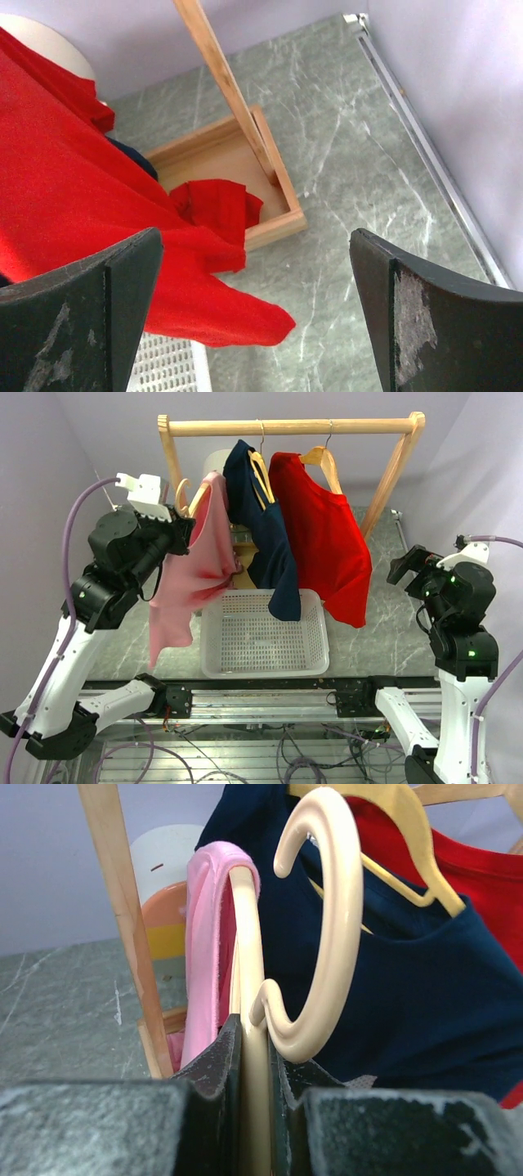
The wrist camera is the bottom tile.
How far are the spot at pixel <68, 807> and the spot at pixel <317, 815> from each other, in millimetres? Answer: 573 mm.
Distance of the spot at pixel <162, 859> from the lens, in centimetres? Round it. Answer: 52 cm.
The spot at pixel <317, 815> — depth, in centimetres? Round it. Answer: 7 cm.
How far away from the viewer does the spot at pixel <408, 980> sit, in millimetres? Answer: 273 mm.
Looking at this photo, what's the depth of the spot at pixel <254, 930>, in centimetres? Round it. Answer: 16 cm.
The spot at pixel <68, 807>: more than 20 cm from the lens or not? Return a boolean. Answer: True
